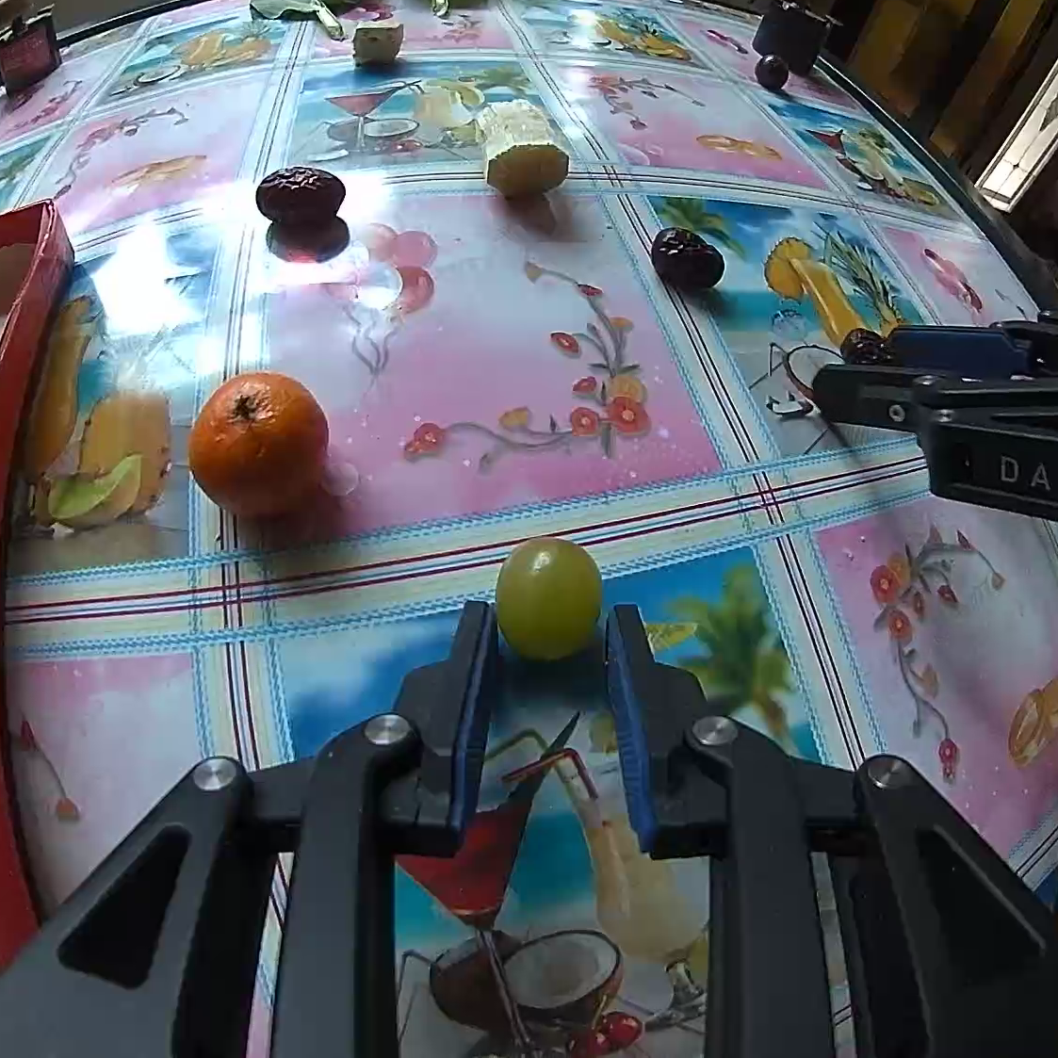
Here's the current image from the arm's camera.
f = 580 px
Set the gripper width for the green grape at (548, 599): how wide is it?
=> About 2.2 cm, judging by the image.
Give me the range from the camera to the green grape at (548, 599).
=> 11.3 cm from the camera.
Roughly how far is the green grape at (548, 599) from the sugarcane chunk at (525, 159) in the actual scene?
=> Best guess: 15.0 cm.
